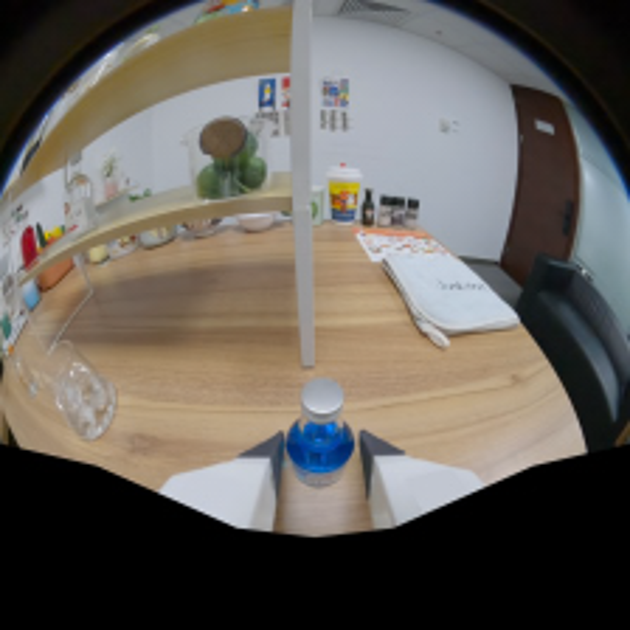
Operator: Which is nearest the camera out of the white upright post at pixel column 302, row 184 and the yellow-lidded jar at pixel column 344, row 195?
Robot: The white upright post.
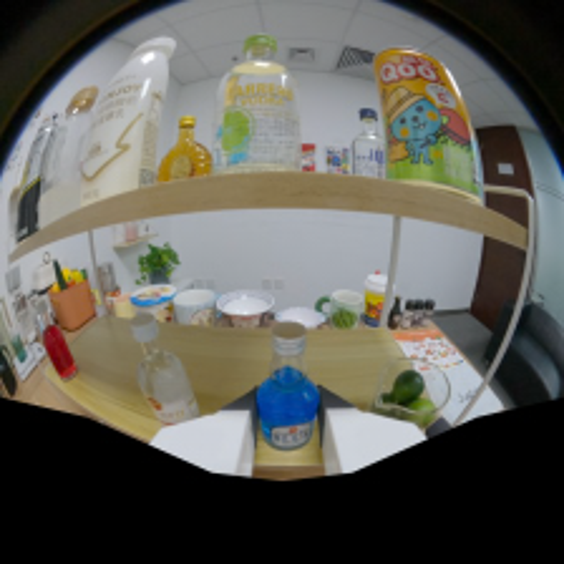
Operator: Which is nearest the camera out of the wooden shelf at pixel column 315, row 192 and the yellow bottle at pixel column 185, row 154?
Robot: The wooden shelf.
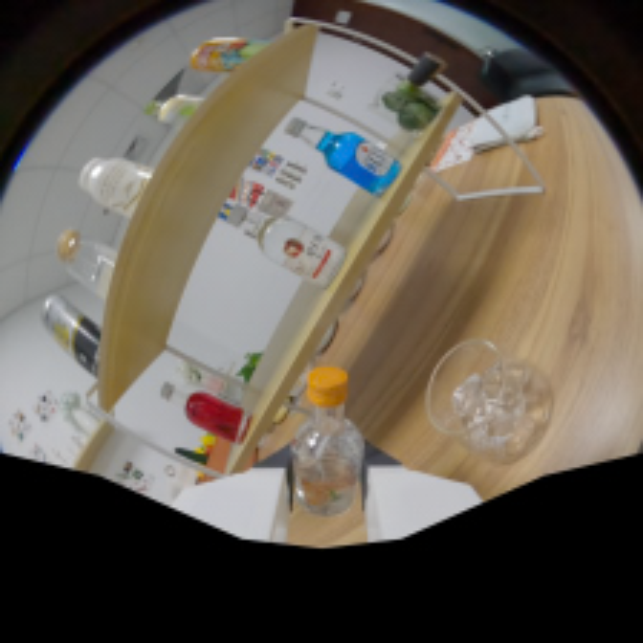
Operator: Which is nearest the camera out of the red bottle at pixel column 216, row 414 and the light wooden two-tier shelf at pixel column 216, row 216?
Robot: The red bottle.
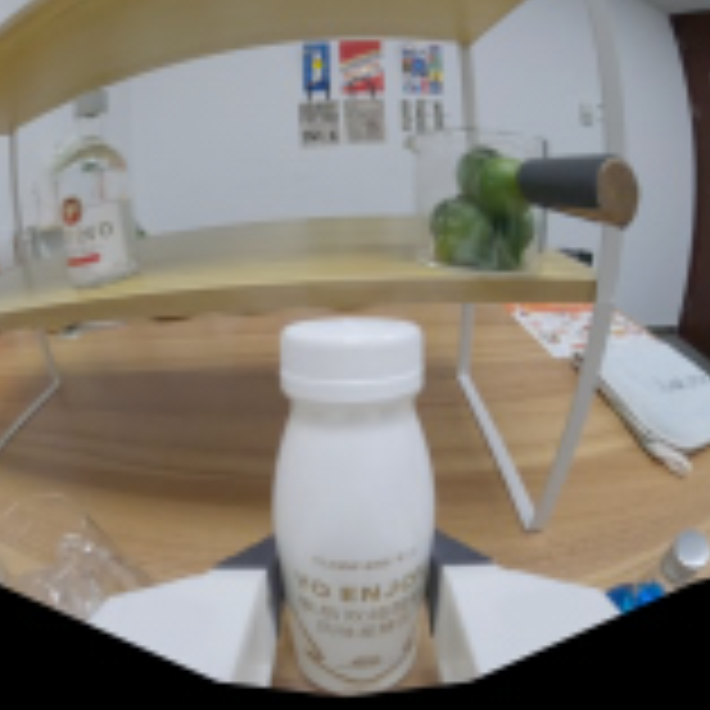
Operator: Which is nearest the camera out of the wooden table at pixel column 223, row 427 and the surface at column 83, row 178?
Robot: The surface at column 83, row 178.
